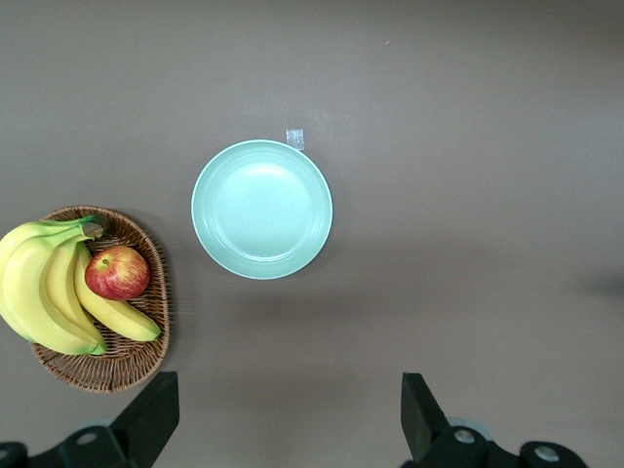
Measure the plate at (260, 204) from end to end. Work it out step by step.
True size ≈ 19.9 cm
Endpoints: (261, 139), (261, 279)
Size in pixels = 279 - 139 = 140 px
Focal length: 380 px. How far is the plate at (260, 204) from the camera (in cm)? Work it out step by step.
Depth = focal length × true size / size in pixels = 380 × 19.9 / 140 = 54.0 cm
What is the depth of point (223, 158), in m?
0.526
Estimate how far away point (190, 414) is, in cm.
61.0
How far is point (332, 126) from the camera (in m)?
0.545
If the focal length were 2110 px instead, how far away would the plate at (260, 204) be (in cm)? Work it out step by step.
Depth = focal length × true size / size in pixels = 2110 × 19.9 / 140 = 299.9 cm
